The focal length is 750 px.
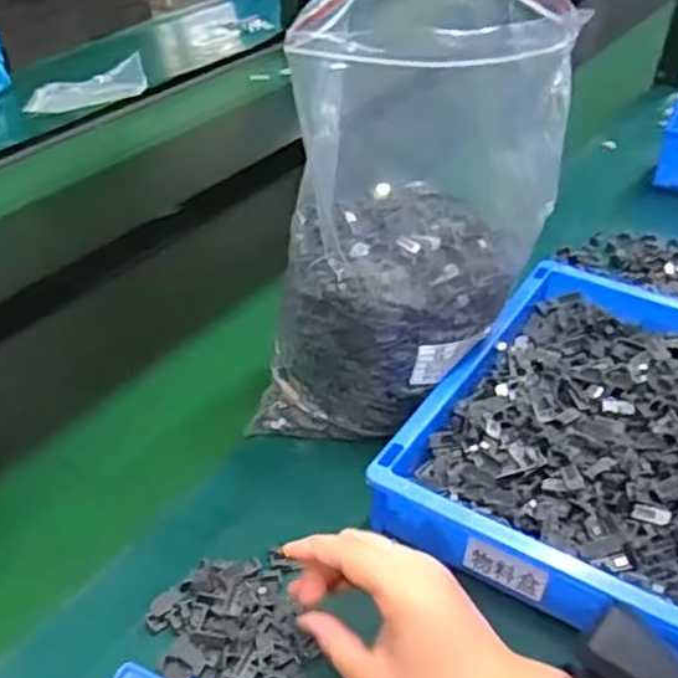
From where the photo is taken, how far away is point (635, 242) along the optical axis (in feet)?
2.81

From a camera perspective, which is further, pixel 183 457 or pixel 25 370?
pixel 25 370

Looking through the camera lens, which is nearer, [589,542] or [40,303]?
[589,542]

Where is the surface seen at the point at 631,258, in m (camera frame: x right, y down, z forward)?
(0.302, -0.079, 0.823)

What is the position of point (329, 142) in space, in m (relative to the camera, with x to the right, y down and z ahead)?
(-0.007, -0.118, 0.477)

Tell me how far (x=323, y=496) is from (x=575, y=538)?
171 mm

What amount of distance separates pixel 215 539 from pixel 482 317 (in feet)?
0.78

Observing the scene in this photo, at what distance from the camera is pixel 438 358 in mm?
515

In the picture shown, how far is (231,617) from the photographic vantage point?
427 mm

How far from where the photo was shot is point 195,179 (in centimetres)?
98.3

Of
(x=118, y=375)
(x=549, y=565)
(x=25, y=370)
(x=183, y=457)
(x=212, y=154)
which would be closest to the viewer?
(x=549, y=565)

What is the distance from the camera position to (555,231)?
85.0cm

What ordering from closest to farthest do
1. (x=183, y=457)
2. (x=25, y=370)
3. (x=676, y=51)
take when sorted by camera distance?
(x=183, y=457), (x=25, y=370), (x=676, y=51)

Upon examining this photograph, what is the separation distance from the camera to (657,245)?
84.6 cm

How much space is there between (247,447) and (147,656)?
19.2cm

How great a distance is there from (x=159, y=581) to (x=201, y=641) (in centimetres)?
5.4

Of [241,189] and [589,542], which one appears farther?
[241,189]

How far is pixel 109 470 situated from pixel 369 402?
197 millimetres

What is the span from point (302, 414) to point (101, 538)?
179mm

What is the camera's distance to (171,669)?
1.334 feet

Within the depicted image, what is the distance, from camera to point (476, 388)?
58.2 centimetres

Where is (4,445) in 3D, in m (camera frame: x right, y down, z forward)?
(-0.343, 0.108, 0.731)

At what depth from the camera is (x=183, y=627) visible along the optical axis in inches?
16.73
